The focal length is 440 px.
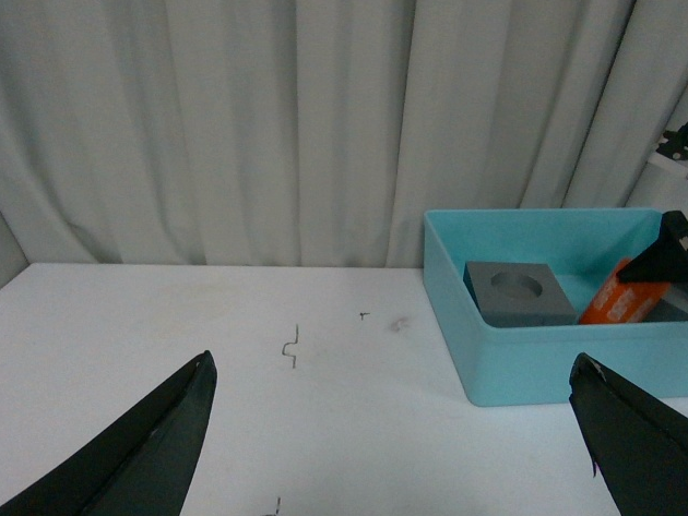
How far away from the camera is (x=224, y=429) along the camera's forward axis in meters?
0.382

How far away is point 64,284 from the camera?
0.574 metres

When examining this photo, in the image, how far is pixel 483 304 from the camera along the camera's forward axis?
40.9cm

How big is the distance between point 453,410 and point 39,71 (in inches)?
21.76

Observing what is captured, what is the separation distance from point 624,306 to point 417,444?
0.246m

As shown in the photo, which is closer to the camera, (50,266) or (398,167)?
(398,167)

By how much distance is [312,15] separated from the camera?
0.428m

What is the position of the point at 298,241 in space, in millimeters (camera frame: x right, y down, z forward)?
(-61, -22, 593)

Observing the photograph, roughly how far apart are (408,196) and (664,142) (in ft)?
0.858

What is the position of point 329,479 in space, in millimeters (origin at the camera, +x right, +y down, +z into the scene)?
(-12, 177, 342)

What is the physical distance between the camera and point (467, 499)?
330mm

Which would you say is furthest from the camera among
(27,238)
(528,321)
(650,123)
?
(27,238)

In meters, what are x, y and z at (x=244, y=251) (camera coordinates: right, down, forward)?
(-0.137, -0.009, 0.601)

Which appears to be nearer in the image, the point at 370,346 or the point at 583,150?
the point at 370,346

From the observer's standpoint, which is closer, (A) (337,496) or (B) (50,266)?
(A) (337,496)

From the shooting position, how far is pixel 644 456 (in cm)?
7.8

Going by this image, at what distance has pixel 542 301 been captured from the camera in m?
0.410

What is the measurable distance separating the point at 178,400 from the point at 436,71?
44.8 centimetres

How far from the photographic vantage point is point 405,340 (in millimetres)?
486

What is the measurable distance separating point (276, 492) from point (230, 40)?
423 millimetres

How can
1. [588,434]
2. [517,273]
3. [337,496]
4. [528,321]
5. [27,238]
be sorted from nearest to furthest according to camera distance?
1. [588,434]
2. [337,496]
3. [528,321]
4. [517,273]
5. [27,238]

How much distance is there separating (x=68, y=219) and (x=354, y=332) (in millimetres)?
413

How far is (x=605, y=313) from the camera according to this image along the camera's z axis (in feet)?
1.434
